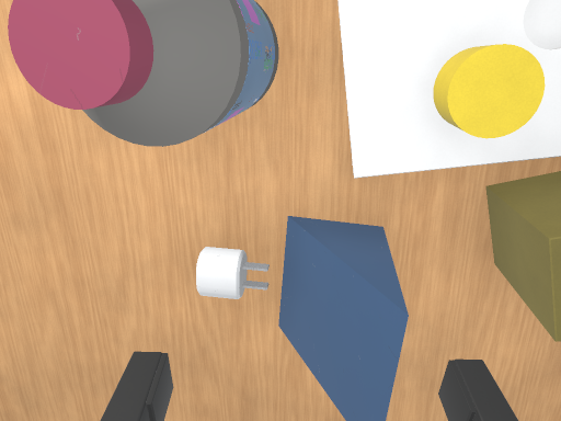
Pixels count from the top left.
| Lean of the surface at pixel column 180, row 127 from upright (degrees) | 36 |
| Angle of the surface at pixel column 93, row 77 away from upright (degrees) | 90 |
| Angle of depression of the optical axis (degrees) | 69 |
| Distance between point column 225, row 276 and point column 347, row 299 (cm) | 7.6 |
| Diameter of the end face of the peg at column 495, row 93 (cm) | 3.8 |
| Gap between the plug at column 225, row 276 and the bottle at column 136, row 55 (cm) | 7.8 |
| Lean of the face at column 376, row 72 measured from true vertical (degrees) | 90 |
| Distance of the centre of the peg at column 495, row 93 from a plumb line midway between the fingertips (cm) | 11.5 |
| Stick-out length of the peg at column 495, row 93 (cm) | 2.8 |
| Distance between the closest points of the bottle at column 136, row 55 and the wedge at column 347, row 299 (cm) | 6.6 |
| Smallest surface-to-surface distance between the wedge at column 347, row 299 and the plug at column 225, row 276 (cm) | 1.2 |
